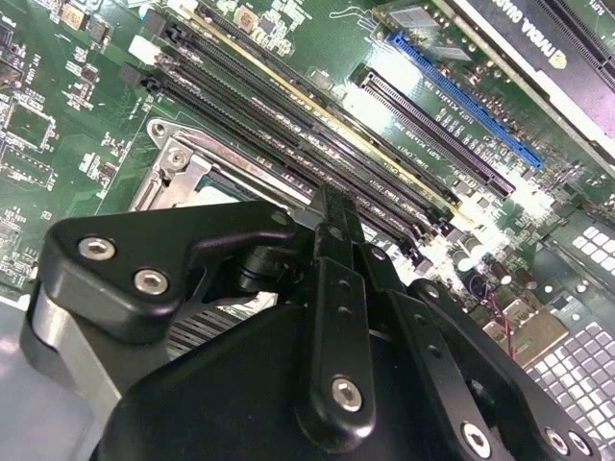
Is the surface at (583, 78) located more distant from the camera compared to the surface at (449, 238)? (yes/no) no
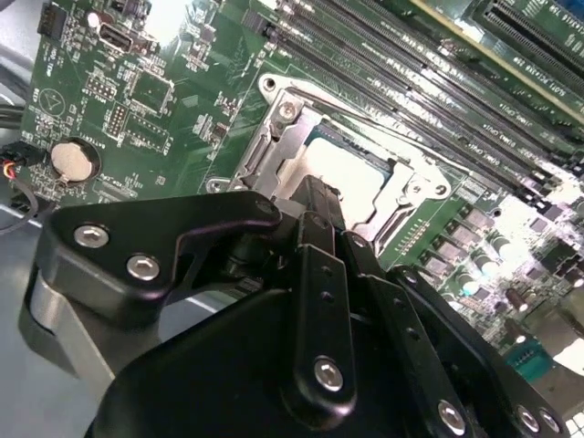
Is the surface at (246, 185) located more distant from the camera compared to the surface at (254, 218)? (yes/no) yes
